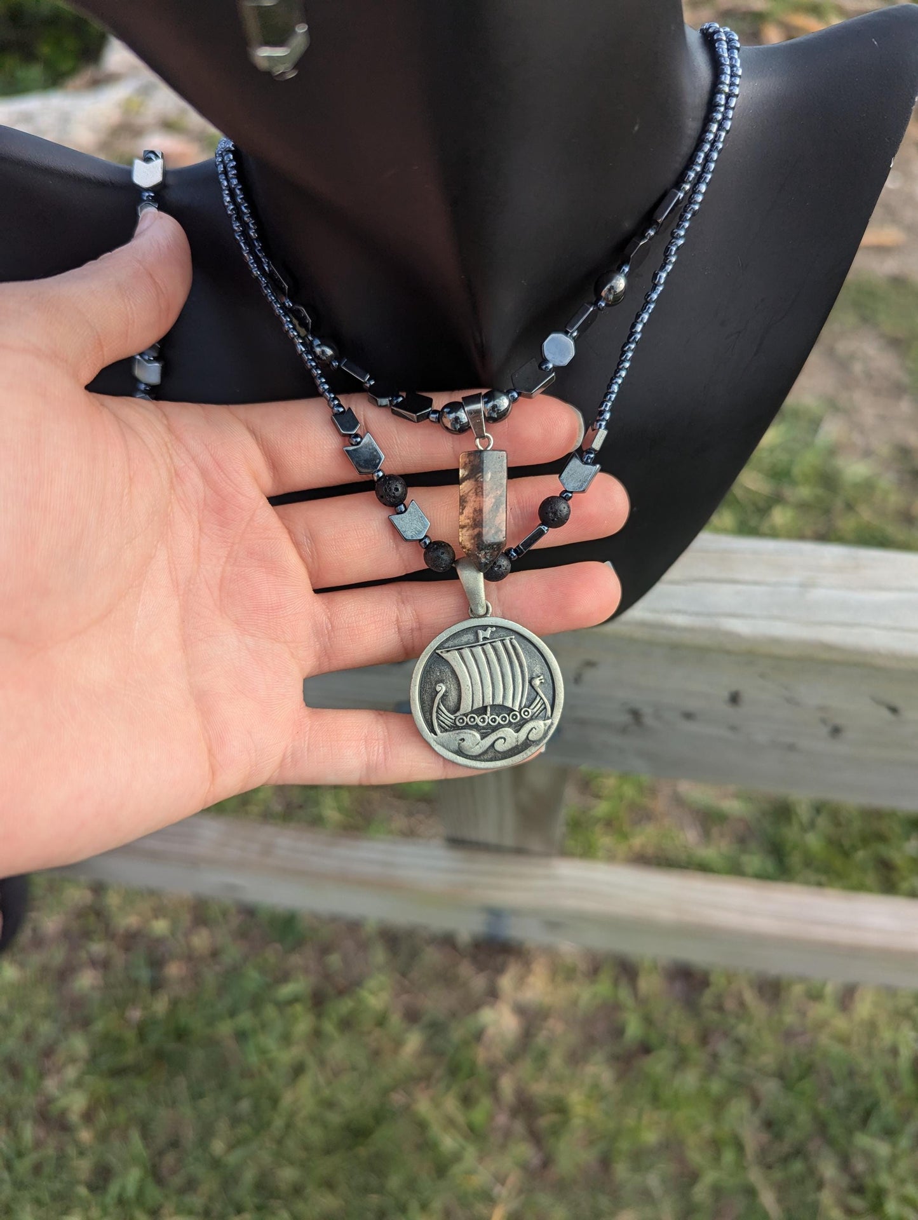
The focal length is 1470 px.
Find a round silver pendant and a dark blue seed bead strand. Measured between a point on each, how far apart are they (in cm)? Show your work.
Round silver pendant: pixel (486, 693), depth ~ 30.7 cm
Dark blue seed bead strand: pixel (636, 253), depth ~ 28.1 cm
Difference across the image ~ 9.0 cm
Depth difference = 30.7 - 28.1 = 2.6 cm
Straight-line distance = sqrt(difference across the image**2 + depth difference**2) = sqrt(9.0**2 + 2.6**2) = 9.4 cm
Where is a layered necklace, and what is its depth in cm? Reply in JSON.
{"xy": [490, 652], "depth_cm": 30.8}
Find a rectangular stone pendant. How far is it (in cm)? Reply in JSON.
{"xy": [483, 505], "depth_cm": 29.6}
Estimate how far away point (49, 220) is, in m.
0.301
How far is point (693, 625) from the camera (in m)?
0.318
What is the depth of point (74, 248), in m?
0.305
